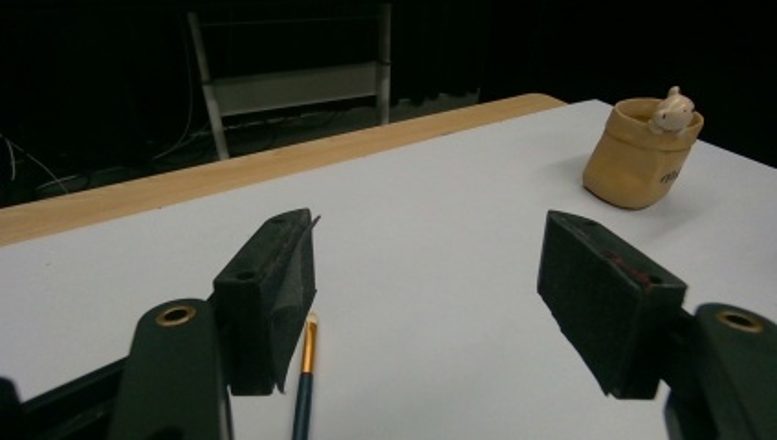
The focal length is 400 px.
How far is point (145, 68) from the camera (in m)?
1.518
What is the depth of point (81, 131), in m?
1.475
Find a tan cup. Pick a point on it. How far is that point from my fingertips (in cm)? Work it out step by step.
Where the fingertips would meet: at (422, 246), depth ≈ 11.4 cm
Tan cup: at (638, 158), depth ≈ 33.9 cm
Ahead = object depth - fingertip depth = 33.9 - 11.4 = 22.5 cm
Right of the fingertips ≈ 20.4 cm
Down from the fingertips ≈ -6.0 cm
Total distance = √(ahead² + right² + down²) = √(22.5² + 20.4² + (-6.0)²) = 31.0 cm
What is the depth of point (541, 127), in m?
0.508
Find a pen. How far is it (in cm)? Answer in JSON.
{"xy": [306, 362], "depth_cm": 22.8}
